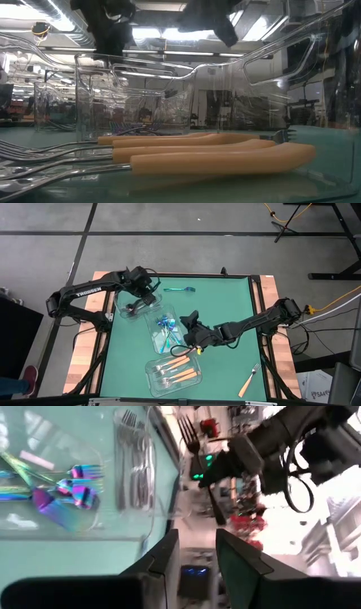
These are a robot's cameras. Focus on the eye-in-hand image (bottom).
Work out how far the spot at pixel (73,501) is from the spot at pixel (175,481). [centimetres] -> 40.6 centimetres
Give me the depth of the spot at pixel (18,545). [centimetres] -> 20.8 centimetres
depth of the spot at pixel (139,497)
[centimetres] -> 44.4 centimetres
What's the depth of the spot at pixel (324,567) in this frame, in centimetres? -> 362.8 centimetres
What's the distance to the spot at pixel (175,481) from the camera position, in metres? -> 0.646 metres
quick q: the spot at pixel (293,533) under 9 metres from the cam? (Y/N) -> Y
